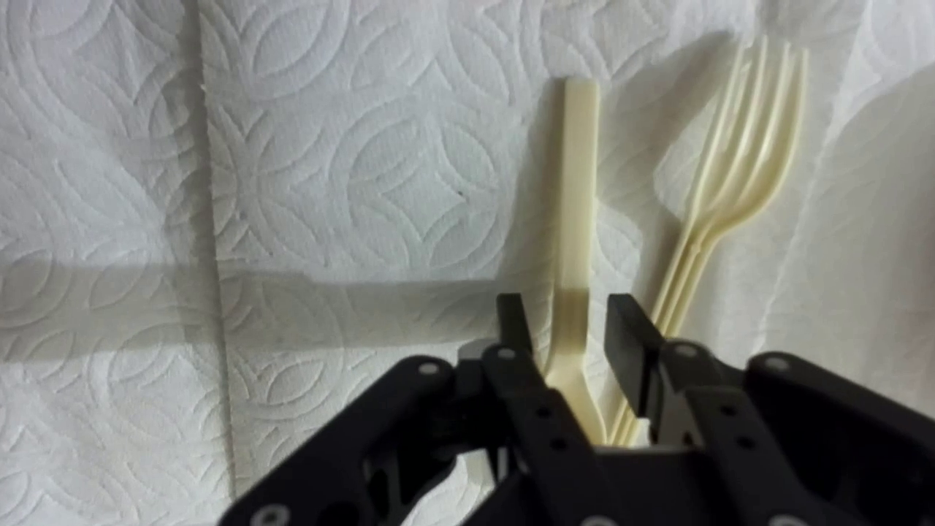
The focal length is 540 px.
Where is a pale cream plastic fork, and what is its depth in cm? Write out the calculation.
Location: (757, 117)
Endpoints: (695, 180), (767, 202)
Size in pixels = sqrt((767 - 695)^2 + (202 - 180)^2) = 75 px
Physical size ≈ 2.3 cm
Depth = focal length * physical size / size in pixels = 540 * 2.3 / 75 = 16.6 cm
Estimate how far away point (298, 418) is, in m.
0.19
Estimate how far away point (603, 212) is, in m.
0.17
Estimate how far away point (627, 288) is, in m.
0.18
